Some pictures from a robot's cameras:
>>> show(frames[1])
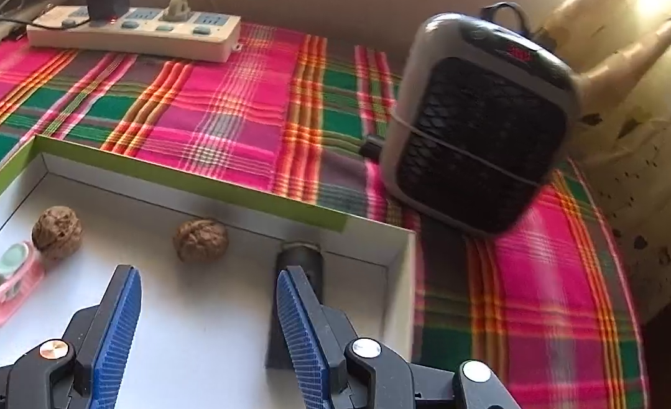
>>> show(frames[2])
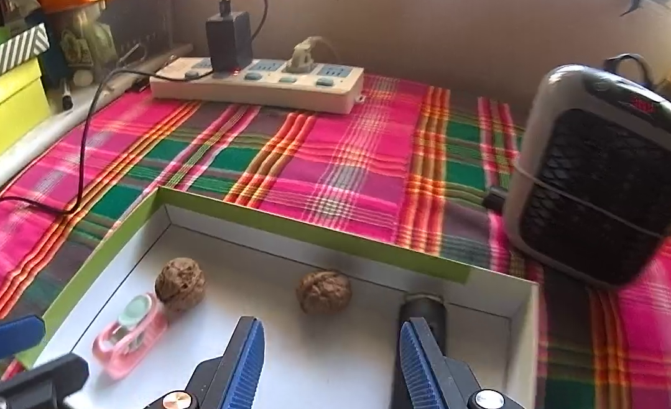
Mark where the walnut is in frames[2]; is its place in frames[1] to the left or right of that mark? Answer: left
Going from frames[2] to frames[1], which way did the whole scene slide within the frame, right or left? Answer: left
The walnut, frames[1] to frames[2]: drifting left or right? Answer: right
